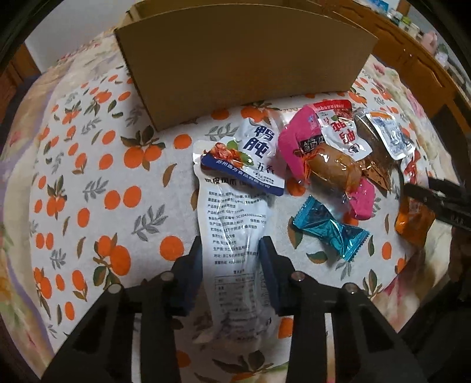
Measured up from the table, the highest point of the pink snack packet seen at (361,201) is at 3.1 centimeters.
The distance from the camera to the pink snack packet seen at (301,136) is 14.1 centimeters.
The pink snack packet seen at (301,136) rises 4.7 centimeters from the table.
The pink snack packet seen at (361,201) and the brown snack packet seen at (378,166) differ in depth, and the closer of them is the pink snack packet.
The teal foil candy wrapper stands 2.4 centimeters high.
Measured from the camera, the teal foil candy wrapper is 14.3 centimeters away.
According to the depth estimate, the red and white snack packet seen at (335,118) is 18.3 centimeters from the camera.
